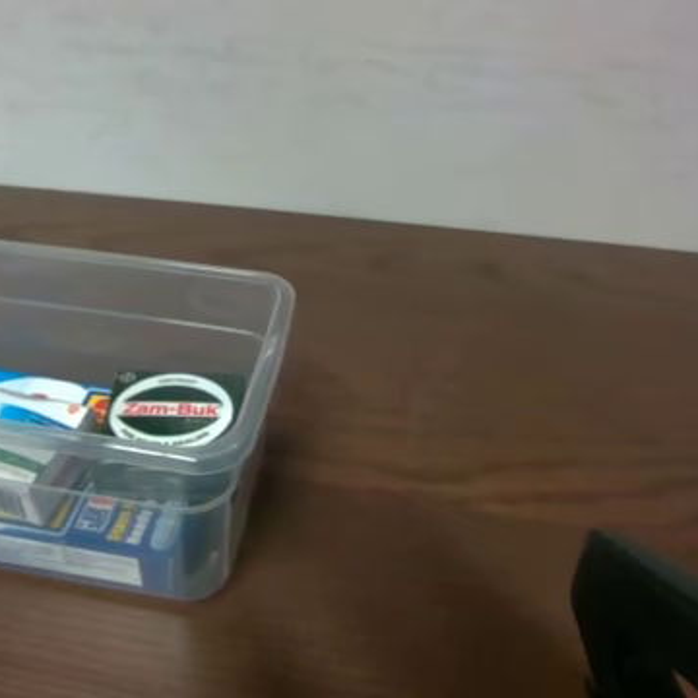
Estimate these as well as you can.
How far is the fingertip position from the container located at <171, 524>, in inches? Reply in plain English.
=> The distance from the fingertips to the container located at <171, 524> is 6.1in.
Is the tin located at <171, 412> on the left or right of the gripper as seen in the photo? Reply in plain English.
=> Relative to the gripper, the tin located at <171, 412> is on the left.
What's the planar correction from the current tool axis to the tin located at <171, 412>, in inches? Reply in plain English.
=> The sideways and vertical offset from the gripper's axis to the tin located at <171, 412> is 1.7in to the left and 3.0in down.
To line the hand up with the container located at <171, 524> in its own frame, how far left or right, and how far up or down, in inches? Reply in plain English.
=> The sideways and vertical offset from the gripper's axis to the container located at <171, 524> is 1.4in to the left and 3.6in down.
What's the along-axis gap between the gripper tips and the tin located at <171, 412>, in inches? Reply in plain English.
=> The gripper's remaining advance to be level with the tin located at <171, 412> is 7.0in.
